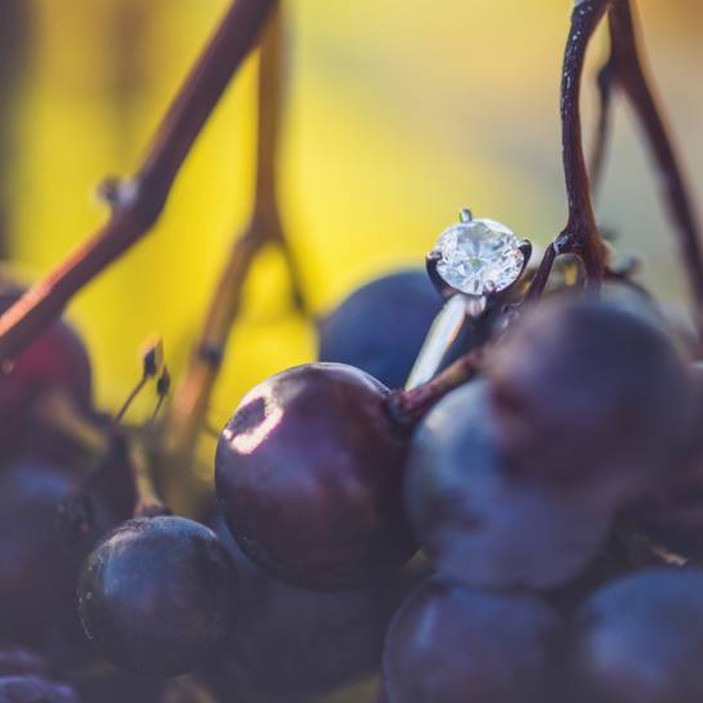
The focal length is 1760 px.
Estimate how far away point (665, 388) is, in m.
0.101
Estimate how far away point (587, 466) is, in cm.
10.2
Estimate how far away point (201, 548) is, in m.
0.122
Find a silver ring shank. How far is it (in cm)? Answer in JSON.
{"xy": [442, 337], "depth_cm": 12.8}
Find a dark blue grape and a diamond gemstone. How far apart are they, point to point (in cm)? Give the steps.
Dark blue grape: pixel (316, 479), depth: about 11.3 cm
Diamond gemstone: pixel (479, 256), depth: about 12.2 cm
Difference across the image: about 1.8 cm
Depth difference = 12.2 - 11.3 = 0.9 cm
Distance = sqrt(difference across the image^2 + depth difference^2) = sqrt(1.8^2 + 0.9^2) = 2.0 cm
